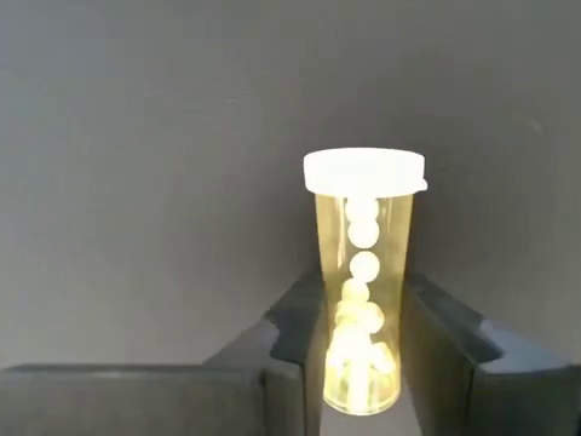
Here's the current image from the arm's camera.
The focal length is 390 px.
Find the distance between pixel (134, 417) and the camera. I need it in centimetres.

3.8 cm

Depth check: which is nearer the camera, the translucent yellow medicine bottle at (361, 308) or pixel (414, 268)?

the translucent yellow medicine bottle at (361, 308)

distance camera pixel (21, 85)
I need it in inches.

4.5 in

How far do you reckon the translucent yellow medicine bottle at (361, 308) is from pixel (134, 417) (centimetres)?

5.8 cm

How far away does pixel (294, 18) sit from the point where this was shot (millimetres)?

102 mm

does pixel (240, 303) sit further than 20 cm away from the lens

no

